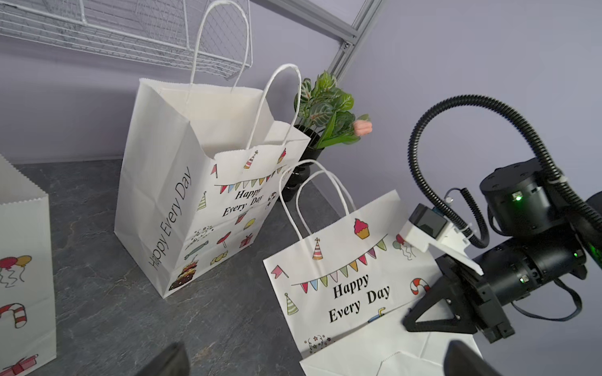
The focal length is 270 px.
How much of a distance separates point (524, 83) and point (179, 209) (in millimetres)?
710

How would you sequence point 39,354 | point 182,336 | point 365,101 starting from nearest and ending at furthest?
1. point 39,354
2. point 182,336
3. point 365,101

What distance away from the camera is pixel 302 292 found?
0.350m

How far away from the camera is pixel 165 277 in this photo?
409 mm

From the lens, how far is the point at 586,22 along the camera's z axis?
20.08 inches

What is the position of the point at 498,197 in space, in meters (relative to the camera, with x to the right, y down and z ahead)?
(0.198, 0.009, 0.263)

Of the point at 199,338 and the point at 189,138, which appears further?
the point at 199,338

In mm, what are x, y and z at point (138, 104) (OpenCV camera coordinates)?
(-194, -93, 340)

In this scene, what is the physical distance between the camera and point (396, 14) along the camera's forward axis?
73.0 centimetres

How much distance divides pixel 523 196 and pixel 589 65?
1.592 ft

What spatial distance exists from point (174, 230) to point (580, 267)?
18.30 inches

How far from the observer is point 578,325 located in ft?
1.772

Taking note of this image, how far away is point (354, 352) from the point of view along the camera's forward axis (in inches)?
12.43

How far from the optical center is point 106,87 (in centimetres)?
50.2

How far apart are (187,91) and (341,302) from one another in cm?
32.8

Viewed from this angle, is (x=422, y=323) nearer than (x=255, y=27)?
Yes

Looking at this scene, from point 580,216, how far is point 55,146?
760 millimetres

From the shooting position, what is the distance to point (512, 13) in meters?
0.580

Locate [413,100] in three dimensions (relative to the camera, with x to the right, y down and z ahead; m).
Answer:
(0.298, -0.212, 0.713)

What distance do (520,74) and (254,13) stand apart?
574 mm

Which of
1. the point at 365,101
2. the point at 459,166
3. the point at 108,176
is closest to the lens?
the point at 108,176

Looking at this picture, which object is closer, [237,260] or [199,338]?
[199,338]

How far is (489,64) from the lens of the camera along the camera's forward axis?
0.609 m
